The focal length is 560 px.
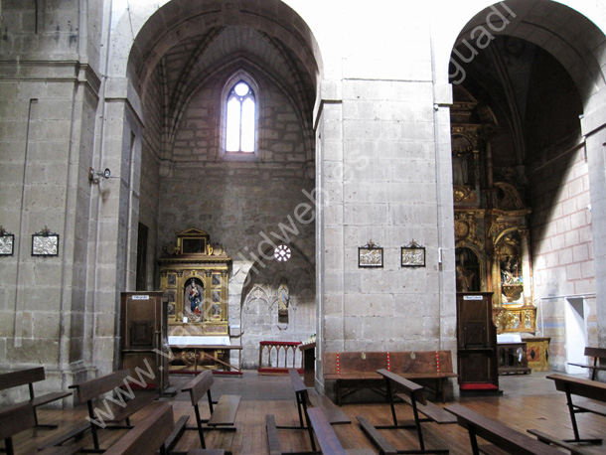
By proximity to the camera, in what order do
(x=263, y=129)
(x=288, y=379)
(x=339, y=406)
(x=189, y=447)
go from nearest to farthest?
(x=189, y=447), (x=339, y=406), (x=288, y=379), (x=263, y=129)

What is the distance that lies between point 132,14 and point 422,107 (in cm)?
515

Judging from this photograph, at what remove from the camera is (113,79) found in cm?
941

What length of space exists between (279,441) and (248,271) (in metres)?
9.51

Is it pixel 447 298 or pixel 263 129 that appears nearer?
pixel 447 298

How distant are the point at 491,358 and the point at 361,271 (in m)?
2.60

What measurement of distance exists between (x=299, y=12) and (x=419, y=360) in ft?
19.8

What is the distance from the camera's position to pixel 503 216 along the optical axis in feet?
48.4

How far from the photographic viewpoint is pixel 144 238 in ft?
46.2

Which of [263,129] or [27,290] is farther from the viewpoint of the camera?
[263,129]

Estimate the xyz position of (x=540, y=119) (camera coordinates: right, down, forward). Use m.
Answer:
(6.15, -2.79, 14.57)

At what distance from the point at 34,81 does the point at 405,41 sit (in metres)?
6.02

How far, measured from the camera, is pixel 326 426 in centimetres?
480

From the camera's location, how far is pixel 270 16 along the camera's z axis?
406 inches

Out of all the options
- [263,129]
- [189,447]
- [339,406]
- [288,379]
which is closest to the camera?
[189,447]

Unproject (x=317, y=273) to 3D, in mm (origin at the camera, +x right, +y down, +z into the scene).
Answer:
(246, 787, 9602)

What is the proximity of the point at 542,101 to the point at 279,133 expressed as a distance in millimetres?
7060

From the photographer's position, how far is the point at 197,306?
48.8ft

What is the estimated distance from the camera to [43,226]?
833cm

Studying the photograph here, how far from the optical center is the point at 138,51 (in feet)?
32.2

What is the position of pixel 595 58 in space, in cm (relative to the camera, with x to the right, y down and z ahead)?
(543, -314, 1045)

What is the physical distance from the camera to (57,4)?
882 cm
